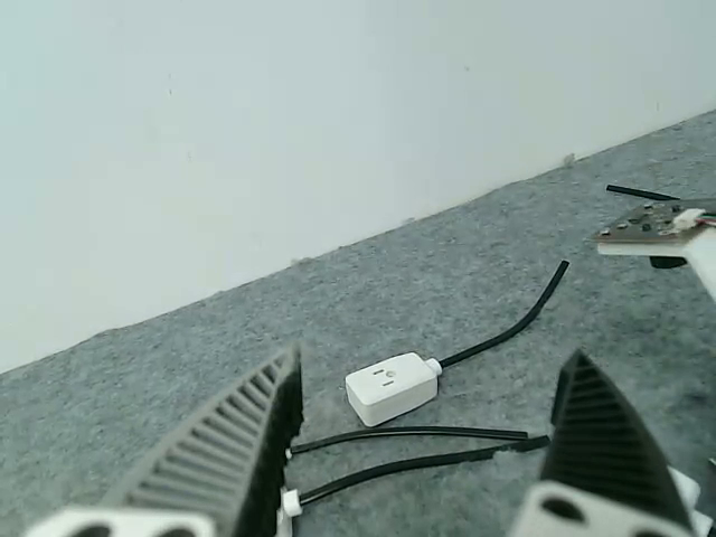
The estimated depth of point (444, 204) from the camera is 53 centimeters.
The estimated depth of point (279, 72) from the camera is 42 centimeters.
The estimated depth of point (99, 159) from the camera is 41 centimeters.
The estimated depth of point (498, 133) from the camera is 51 centimeters.
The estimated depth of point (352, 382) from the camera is 30 centimeters.
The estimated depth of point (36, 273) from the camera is 42 centimeters.
